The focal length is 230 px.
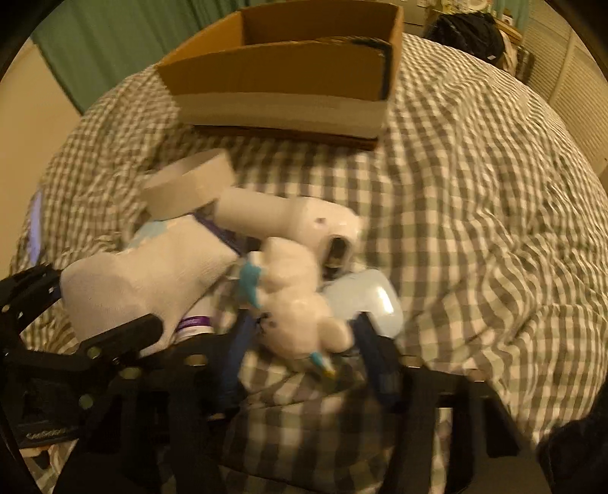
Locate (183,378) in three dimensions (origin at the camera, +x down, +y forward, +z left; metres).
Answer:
(0.041, 0.063, 0.040)

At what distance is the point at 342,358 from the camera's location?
10.4cm

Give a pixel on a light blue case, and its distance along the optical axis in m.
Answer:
[369, 296], 0.125 m

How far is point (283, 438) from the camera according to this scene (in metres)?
0.08

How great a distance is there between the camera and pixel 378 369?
75mm

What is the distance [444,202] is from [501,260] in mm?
66

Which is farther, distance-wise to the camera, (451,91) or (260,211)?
(451,91)

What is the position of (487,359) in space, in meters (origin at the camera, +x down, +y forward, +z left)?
(0.054, 0.084, -0.095)

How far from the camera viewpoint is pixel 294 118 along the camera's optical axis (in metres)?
0.17

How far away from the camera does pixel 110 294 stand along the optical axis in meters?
0.09

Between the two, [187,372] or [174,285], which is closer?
[187,372]

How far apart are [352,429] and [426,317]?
0.08 metres

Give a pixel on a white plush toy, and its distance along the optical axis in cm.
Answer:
(296, 300), 10.1 cm

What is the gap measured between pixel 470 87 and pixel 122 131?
567mm

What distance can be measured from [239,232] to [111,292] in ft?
0.30

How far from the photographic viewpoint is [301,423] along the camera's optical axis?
0.08 meters

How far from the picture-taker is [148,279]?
10.3cm

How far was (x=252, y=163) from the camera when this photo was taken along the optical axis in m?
0.20

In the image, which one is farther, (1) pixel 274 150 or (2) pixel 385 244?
(1) pixel 274 150

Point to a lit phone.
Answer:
(36, 228)
